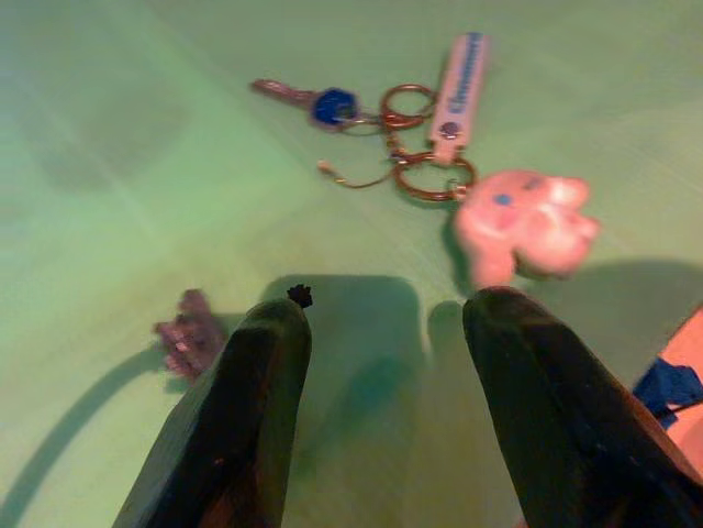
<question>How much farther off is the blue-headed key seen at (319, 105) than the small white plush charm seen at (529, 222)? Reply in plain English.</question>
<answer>4.6 centimetres behind.</answer>
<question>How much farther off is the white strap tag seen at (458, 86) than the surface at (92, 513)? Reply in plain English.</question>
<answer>5.7 centimetres behind.</answer>
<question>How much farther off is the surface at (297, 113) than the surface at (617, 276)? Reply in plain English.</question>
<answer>3.5 centimetres behind.</answer>
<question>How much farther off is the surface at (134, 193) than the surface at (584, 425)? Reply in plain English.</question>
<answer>10.5 centimetres behind.</answer>
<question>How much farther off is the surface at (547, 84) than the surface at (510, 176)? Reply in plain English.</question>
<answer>6.4 centimetres behind.</answer>
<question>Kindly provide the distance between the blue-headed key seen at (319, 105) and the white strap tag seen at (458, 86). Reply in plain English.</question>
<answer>Approximately 5.5 centimetres.</answer>
